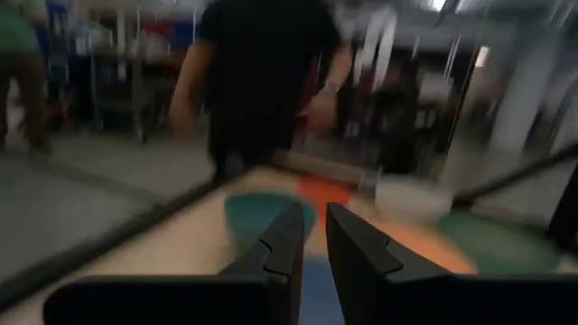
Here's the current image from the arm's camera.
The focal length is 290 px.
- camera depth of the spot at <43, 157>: 107 inches
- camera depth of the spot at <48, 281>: 14 inches
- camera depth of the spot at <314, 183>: 27 inches
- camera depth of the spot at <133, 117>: 136 inches
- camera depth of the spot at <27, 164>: 99 inches
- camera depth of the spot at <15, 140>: 117 inches
